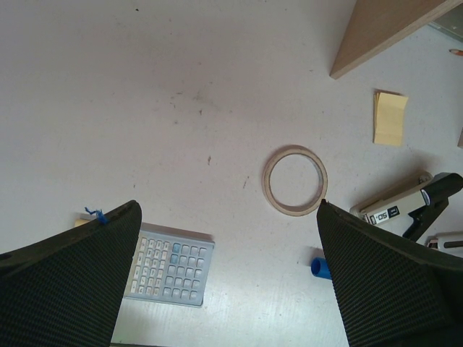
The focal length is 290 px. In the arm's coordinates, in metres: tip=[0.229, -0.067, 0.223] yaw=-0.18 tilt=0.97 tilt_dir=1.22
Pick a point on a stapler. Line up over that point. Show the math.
Stapler: pixel (420, 198)
Spot straight below the gripper: (188, 199)
Gap right in the picture ≈ 0.307 m
Gap up in the picture ≈ -0.001 m
Picture right, in the arm's axes = (cos(yaw), sin(yaw)) = (cos(-0.18), sin(-0.18)) = (0.984, -0.179)
Picture up, in the arm's axes = (-sin(yaw), cos(yaw)) = (0.179, 0.984)
Move = gap right × picture right + gap up × picture up = 0.307 × (0.984, -0.179) + (-0.001) × (0.179, 0.984) = (0.302, -0.056) m
Goal = tip + move = (0.229, -0.067) + (0.302, -0.056) = (0.531, -0.123) m
Distance to move = √(0.302² + (-0.056)²) = 0.307 m
Already lined up (within 0.02 m)? 0.307 ≥ 0.02, so no
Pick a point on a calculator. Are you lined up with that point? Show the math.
Calculator: pixel (169, 269)
Spot straight below the gripper: (188, 199)
Gap right in the picture ≈ -0.022 m
Gap up in the picture ≈ -0.082 m
Picture right, in the arm's axes = (cos(yaw), sin(yaw)) = (cos(-0.18), sin(-0.18)) = (0.984, -0.179)
Picture up, in the arm's axes = (-sin(yaw), cos(yaw)) = (0.179, 0.984)
Move = gap right × picture right + gap up × picture up = -0.022 × (0.984, -0.179) + (-0.082) × (0.179, 0.984) = (-0.036, -0.077) m
Goal = tip + move = (0.229, -0.067) + (-0.036, -0.077) = (0.193, -0.144) m
Distance to move = √((-0.036)² + (-0.077)²) = 0.085 m
Lined up (within 0.02 m)? 0.085 ≥ 0.02, so no
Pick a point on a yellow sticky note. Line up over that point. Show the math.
Yellow sticky note: pixel (389, 105)
Spot straight below the gripper: (188, 199)
Gap right in the picture ≈ 0.299 m
Gap up in the picture ≈ 0.139 m
Picture right, in the arm's axes = (cos(yaw), sin(yaw)) = (cos(-0.18), sin(-0.18)) = (0.984, -0.179)
Picture up, in the arm's axes = (-sin(yaw), cos(yaw)) = (0.179, 0.984)
Move = gap right × picture right + gap up × picture up = 0.299 × (0.984, -0.179) + 0.139 × (0.179, 0.984) = (0.319, 0.083) m
Goal = tip + move = (0.229, -0.067) + (0.319, 0.083) = (0.548, 0.016) m
Distance to move = √(0.319² + 0.083²) = 0.330 m
Already lined up (within 0.02 m)? 0.330 ≥ 0.02, so no
